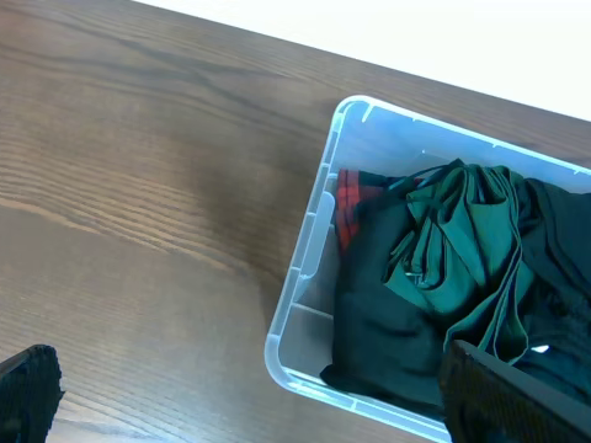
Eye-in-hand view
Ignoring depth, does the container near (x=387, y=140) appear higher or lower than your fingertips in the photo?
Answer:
higher
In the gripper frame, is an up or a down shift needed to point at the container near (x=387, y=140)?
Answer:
down
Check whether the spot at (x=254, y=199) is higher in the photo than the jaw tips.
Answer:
yes
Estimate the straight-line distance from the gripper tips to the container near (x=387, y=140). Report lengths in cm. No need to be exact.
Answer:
38
